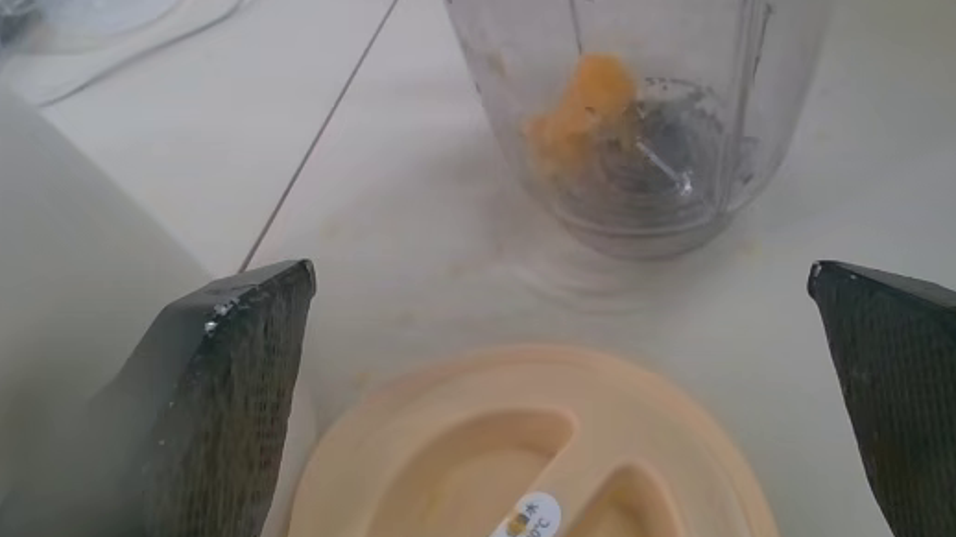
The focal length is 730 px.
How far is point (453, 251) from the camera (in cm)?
27.9
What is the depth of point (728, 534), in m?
0.174
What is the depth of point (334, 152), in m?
0.333
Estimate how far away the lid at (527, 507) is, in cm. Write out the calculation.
True size ≈ 12.2 cm
Edges: (296, 507), (766, 507)
Size in the image = 766 - 296 = 470 px
Distance = focal length * true size / size in the image = 730 * 12.2 / 470 = 18.9 cm
